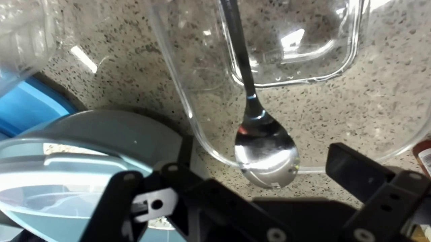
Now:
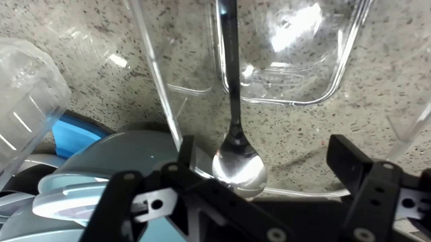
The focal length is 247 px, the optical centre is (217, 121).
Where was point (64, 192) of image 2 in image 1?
[45, 161]
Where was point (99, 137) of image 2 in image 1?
[67, 113]
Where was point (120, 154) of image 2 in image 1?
[118, 131]
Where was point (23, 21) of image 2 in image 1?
out of view
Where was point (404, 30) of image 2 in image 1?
[416, 74]
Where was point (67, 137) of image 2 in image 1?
[18, 104]
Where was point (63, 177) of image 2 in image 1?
[41, 144]
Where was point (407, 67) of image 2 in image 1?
[405, 107]
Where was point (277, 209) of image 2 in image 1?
on the gripper
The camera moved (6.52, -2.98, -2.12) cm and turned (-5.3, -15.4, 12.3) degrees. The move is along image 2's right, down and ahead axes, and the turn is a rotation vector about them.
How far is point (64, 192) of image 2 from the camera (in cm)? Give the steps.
In image 1: (45, 161)
Lens distortion: small
With the camera's turn undone = (45, 161) rotated by (5.3, 15.4, -12.3) degrees = (139, 159)
Shift in x = 139 − 64 = 75 px
Pixels from centre = 139 − 217 = -78 px
Depth = (focal length × move right − pixels from centre × move ahead) / shift = (247 × 6.52 − (-78) × (-2.12)) / 75 = (1610.44 − 165.36) / 75 = 1445.08 / 75 = 19.3 cm
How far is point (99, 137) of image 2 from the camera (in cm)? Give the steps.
In image 1: (67, 113)
Lens distortion: small
With the camera's turn undone = (67, 113) rotated by (5.3, 15.4, -12.3) degrees = (145, 114)
Shift in x = 145 − 99 = 46 px
Pixels from centre = 145 − 217 = -72 px
Depth = (focal length × move right − pixels from centre × move ahead) / shift = (247 × 6.52 − (-72) × (-2.12)) / 46 = (1610.44 − 152.64) / 46 = 1457.8 / 46 = 31.7 cm
